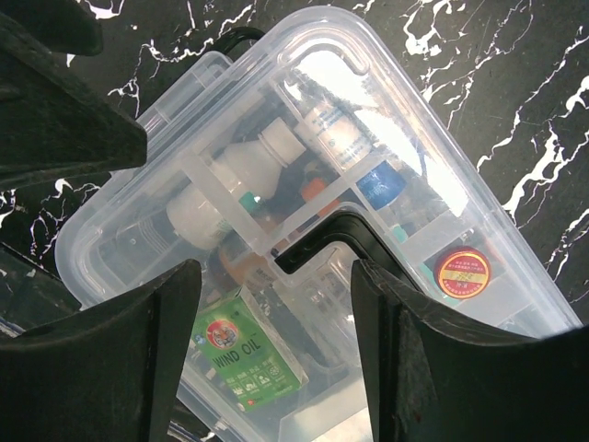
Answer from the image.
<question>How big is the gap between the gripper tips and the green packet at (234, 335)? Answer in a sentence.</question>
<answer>Measured from the fingertips, the green packet at (234, 335) is 4.5 cm away.</answer>
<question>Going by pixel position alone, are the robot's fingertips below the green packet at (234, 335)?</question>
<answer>No.</answer>
